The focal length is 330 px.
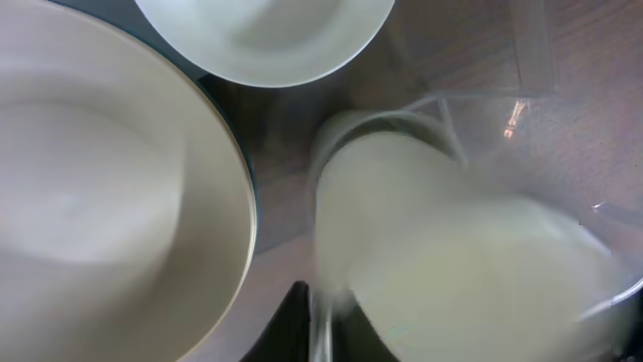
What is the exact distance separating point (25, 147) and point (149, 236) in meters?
0.081

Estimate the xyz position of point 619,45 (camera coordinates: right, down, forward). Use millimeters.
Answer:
(232, -106, 253)

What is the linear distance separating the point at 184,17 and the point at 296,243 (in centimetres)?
17.2

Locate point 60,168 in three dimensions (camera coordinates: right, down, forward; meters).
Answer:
(-0.149, -0.008, 0.184)

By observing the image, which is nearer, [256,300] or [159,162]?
[159,162]

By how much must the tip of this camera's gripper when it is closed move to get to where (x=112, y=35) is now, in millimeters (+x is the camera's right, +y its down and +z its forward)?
(-89, -96, 42)

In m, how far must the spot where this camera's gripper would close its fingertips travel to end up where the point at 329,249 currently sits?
0.167

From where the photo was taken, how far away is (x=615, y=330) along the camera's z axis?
13.94 inches

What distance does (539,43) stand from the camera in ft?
0.789

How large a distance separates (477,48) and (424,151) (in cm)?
8.2

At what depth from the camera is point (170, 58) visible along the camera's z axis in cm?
19.5

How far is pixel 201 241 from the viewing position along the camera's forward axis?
20.7cm

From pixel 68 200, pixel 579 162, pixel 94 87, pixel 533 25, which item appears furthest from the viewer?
pixel 579 162

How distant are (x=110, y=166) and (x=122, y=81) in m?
0.054

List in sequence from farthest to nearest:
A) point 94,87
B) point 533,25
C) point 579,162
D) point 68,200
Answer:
point 579,162 → point 533,25 → point 68,200 → point 94,87

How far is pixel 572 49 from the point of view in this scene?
0.810ft

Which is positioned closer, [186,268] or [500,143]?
[186,268]

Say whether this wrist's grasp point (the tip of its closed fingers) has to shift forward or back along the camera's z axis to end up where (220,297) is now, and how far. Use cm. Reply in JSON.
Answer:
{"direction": "forward", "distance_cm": 9.5}

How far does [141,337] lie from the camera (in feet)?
0.656

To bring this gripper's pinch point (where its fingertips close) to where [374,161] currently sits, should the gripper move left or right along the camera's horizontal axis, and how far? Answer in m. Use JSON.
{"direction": "right", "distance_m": 0.039}

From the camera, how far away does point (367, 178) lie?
249 mm

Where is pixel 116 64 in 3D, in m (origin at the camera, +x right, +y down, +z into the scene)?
(-0.099, -0.056, 0.154)

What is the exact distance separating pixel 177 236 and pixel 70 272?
0.218 feet

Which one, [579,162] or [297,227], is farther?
[579,162]

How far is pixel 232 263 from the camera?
191 millimetres

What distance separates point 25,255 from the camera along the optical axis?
0.192 meters
